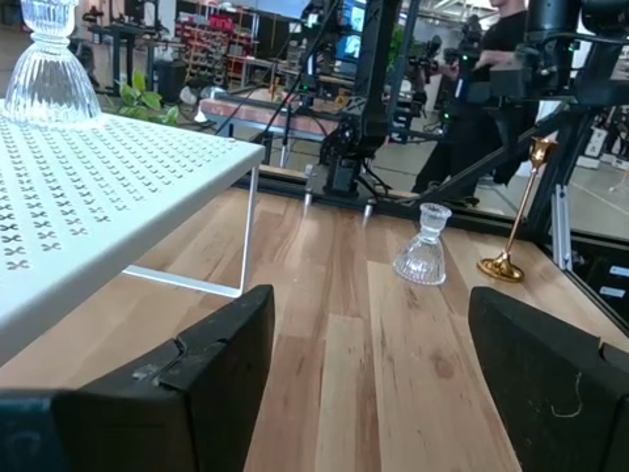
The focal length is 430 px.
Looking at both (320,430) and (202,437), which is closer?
(202,437)

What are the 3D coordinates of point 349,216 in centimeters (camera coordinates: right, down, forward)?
(6.0, -3.2, 72.6)

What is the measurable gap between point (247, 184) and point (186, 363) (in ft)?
2.33

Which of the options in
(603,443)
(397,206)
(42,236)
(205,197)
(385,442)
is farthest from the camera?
(397,206)

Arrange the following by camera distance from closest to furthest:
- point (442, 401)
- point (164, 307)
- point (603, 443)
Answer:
1. point (603, 443)
2. point (442, 401)
3. point (164, 307)

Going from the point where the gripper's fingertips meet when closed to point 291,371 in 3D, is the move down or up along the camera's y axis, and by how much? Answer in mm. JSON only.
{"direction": "down", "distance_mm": 90}

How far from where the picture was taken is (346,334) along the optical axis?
1.323ft

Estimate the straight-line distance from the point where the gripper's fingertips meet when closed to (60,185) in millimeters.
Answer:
183

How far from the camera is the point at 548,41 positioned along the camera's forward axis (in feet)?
1.53

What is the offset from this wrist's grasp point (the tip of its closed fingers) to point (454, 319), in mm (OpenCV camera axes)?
(140, 72, 356)

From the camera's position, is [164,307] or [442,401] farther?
[164,307]

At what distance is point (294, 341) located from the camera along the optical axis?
15.02 inches

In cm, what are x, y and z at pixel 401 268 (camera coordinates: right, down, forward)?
(11.4, 4.2, 55.1)

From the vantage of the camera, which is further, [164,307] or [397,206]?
[397,206]

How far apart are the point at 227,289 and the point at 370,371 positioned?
17.1 cm

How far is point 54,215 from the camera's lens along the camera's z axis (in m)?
0.18

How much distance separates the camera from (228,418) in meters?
0.07

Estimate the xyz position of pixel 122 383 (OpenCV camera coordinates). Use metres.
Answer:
(-0.027, 0.021, 0.061)

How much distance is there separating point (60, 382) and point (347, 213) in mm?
520

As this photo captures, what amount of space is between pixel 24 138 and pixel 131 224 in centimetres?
14.7

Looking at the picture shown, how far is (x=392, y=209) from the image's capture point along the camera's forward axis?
773 millimetres

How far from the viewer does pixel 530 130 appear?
2.243ft

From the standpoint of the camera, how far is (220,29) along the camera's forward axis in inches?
129.28

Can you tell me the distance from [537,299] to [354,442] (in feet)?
1.23

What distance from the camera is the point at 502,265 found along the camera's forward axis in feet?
2.02

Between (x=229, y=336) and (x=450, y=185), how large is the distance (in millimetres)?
742

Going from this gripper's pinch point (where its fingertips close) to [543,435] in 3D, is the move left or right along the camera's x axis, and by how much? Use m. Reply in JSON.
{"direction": "right", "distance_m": 0.026}
